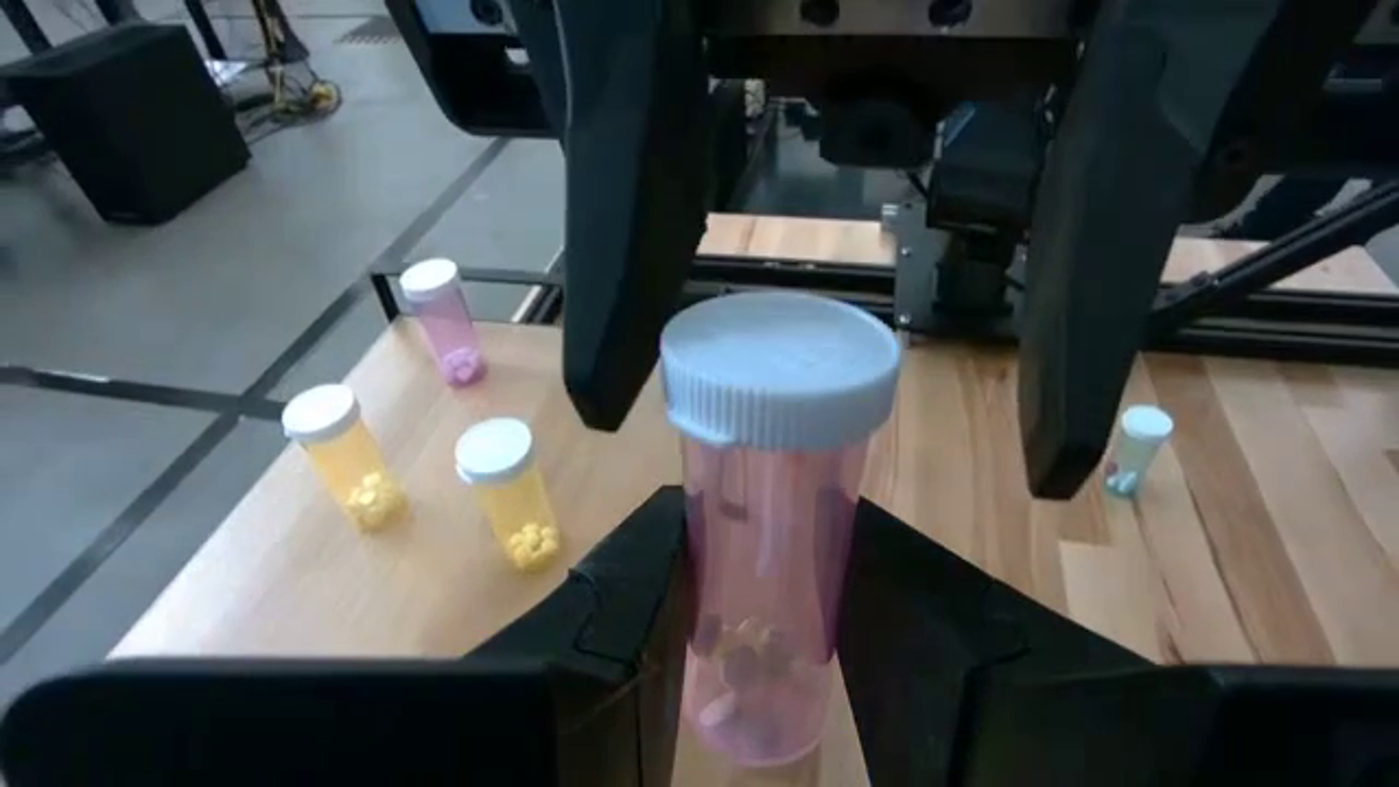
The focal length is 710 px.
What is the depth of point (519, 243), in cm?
236.1
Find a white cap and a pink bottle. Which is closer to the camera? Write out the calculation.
White cap: at (779, 359), depth ≈ 7.5 cm
Pink bottle: at (429, 285), depth ≈ 32.7 cm
Comparison: 7.5 < 32.7
Closer: white cap
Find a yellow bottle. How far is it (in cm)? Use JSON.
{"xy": [322, 425], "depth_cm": 26.2}
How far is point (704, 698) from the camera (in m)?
0.10
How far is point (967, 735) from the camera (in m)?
0.06
